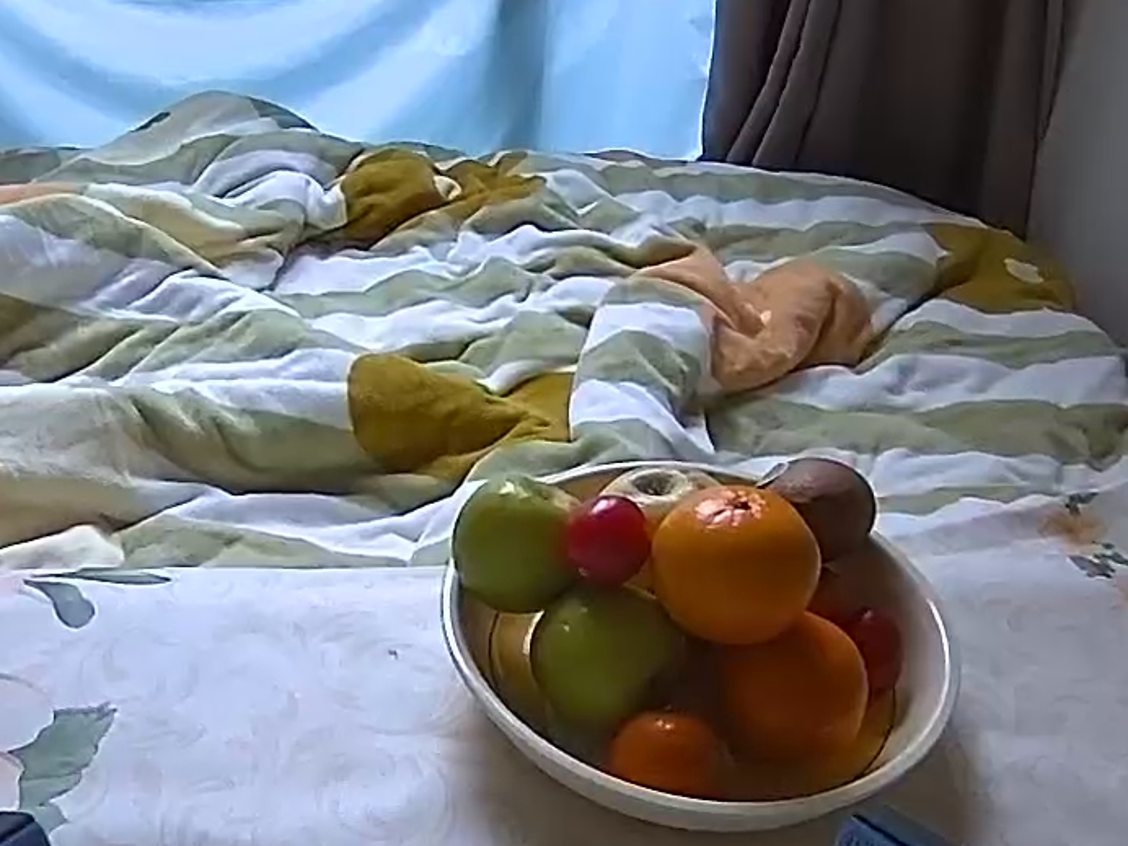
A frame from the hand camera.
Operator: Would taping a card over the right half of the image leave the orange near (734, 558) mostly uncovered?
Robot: no
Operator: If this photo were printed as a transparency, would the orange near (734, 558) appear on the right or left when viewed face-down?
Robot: left
